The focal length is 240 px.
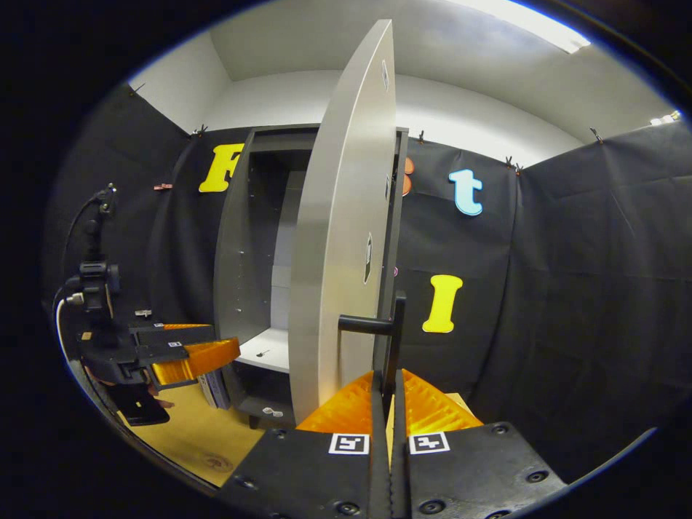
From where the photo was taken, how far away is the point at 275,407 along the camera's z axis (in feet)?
1.709

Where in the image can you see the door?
(343, 239)

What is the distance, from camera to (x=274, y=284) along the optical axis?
74.4cm

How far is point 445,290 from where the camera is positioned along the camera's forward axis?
39.71 inches

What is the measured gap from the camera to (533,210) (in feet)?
2.845

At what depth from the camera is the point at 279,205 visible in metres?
0.744

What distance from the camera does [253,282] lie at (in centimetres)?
63.2

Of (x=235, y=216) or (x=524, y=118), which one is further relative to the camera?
(x=524, y=118)

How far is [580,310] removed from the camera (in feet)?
1.715

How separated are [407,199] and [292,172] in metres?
0.535

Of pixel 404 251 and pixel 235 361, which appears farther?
pixel 404 251

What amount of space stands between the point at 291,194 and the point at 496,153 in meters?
1.252

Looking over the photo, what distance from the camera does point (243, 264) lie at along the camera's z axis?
0.577 metres

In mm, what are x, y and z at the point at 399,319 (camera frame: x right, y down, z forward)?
(29, 38, 121)

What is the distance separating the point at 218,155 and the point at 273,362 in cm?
118.9

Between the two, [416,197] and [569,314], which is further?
[416,197]

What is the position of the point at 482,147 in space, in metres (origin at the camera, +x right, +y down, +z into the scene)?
(0.796, -0.797, 1.093)

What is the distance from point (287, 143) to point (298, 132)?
0.040 metres
